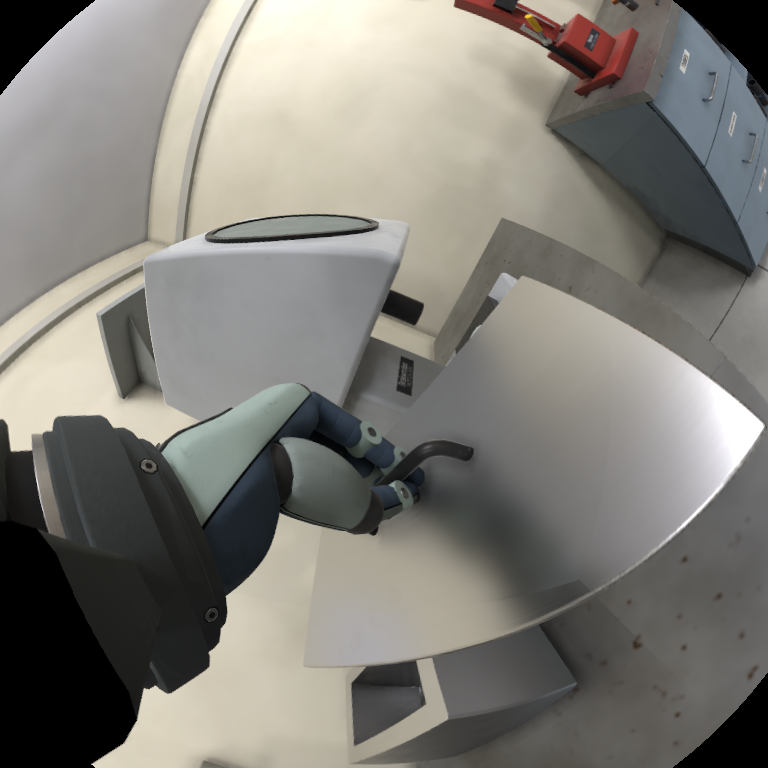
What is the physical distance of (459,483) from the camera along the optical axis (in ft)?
0.409

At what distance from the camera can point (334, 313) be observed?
32.7cm

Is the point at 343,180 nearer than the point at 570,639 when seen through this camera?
No

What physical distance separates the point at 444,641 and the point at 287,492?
81 mm

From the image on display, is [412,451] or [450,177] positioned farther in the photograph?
[450,177]

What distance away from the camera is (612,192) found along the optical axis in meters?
0.800

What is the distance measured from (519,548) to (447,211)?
48.75 inches

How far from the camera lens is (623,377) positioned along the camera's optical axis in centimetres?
7.5

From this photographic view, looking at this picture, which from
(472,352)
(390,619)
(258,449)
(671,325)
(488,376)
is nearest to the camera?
(258,449)

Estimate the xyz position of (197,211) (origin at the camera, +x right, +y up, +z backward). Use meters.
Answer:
(-0.952, 0.880, -1.077)

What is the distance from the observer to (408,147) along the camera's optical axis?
2.874 ft

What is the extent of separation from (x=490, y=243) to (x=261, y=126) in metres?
1.126

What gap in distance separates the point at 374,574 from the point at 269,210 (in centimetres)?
140.1

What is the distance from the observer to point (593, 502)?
0.065m

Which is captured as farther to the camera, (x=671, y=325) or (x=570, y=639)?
(x=671, y=325)

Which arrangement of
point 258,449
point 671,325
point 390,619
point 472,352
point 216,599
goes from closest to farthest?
point 216,599
point 258,449
point 390,619
point 472,352
point 671,325

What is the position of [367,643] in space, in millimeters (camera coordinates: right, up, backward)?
(-8, -129, -103)

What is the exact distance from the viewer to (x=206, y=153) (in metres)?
0.886

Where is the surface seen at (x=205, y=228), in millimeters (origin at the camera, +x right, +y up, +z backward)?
(-914, 797, -1137)

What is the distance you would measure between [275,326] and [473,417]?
28.8 centimetres

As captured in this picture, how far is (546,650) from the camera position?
191 mm

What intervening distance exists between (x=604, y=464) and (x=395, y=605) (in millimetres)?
108

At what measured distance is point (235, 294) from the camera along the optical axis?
322 mm
